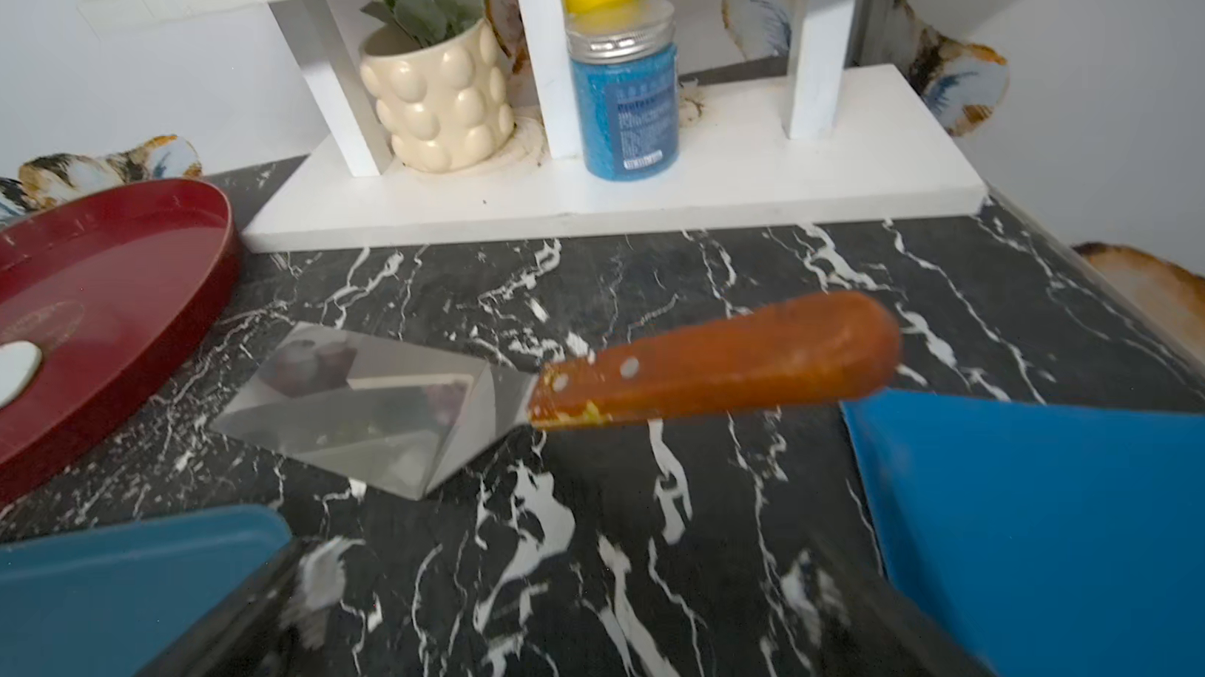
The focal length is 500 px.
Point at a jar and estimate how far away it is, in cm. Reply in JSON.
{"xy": [621, 36], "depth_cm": 26.5}
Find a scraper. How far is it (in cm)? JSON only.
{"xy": [385, 412], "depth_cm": 25.0}
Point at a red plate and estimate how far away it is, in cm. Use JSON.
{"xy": [104, 279], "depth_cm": 39.1}
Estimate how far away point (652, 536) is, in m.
0.186
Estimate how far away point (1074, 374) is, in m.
0.200
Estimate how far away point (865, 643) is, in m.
0.076
